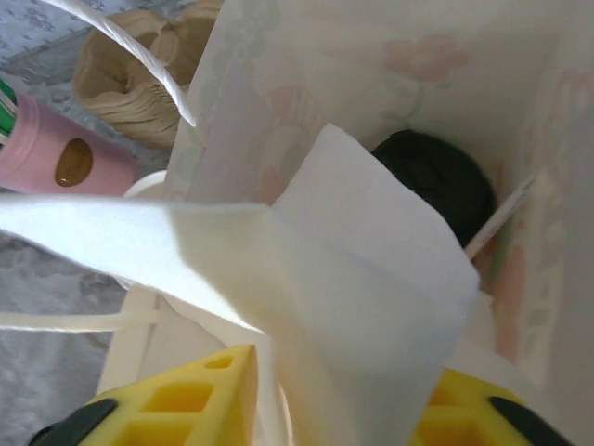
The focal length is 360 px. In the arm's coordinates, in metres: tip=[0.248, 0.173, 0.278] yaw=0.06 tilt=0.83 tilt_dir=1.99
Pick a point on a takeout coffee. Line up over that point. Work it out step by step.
Takeout coffee: pixel (432, 177)
Where the gripper would land: (408, 346)
Gap right in the picture ≈ 0.039 m
Gap up in the picture ≈ 0.094 m
Picture right, in the arm's axes = (cos(yaw), sin(yaw)) = (cos(0.06), sin(0.06)) = (0.998, 0.060)
Picture up, in the arm's axes = (-sin(yaw), cos(yaw)) = (-0.060, 0.998)
Move = gap right * picture right + gap up * picture up = 0.039 * (0.998, 0.060) + 0.094 * (-0.060, 0.998) = (0.033, 0.096) m
Target = tip + move = (0.248, 0.173) + (0.033, 0.096) = (0.281, 0.269) m
Length of the move = sqrt(0.033^2 + 0.096^2) = 0.102 m
Lined up before moving (within 0.02 m)? 0.102 >= 0.02, so no
